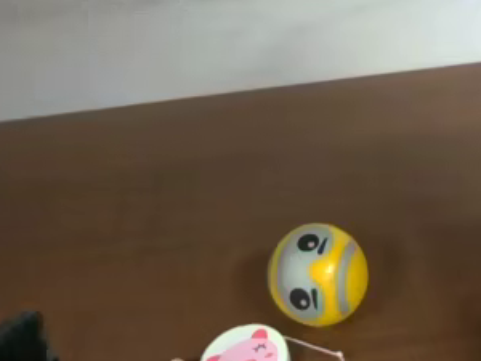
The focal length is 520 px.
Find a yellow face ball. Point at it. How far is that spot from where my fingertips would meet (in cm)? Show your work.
Where the fingertips would meet: at (300, 337), depth ≈ 9.5 cm
Yellow face ball: at (319, 262), depth ≈ 28.2 cm
Forward = object depth − fingertip depth = 28.2 − 9.5 = 18.7 cm
Right of the fingertips ≈ 0.9 cm
Down from the fingertips ≈ 2.5 cm
Total distance = √(forward² + right² + down²) = √(18.7² + 0.9² + 2.5²) = 18.9 cm
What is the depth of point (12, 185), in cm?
51.0
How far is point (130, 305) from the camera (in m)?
0.346
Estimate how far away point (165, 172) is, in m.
0.495
